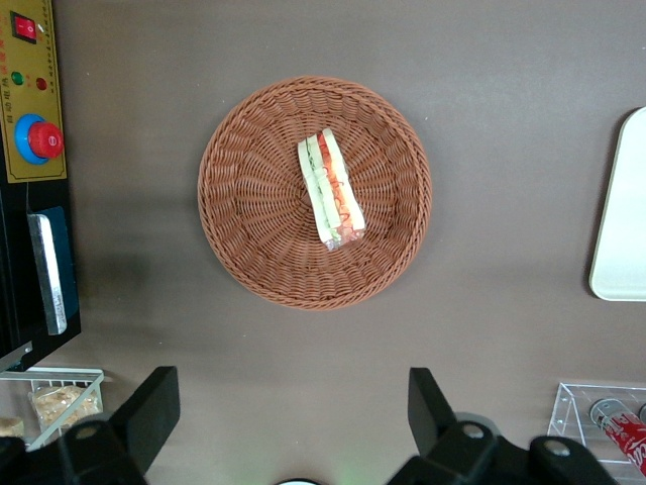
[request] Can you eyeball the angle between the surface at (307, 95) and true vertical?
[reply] about 32 degrees
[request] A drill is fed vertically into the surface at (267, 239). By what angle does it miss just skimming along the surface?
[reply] about 88 degrees
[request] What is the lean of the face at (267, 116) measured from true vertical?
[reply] about 33 degrees
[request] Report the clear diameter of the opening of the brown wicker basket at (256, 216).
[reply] about 0.268 m
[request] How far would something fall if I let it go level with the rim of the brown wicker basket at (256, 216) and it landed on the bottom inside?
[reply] about 0.043 m
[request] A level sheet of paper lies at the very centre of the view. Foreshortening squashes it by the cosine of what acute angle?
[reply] about 15 degrees
